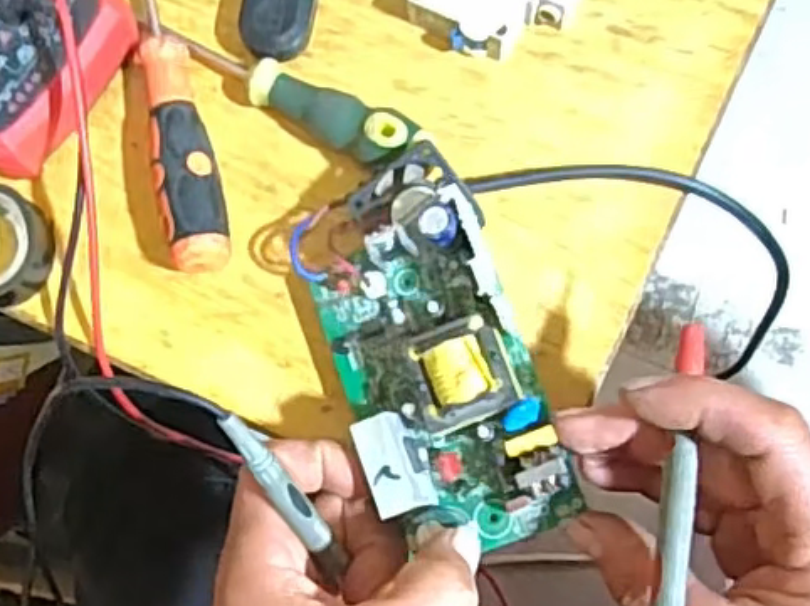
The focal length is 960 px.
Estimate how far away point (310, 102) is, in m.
0.380
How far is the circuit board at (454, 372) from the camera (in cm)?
34.8
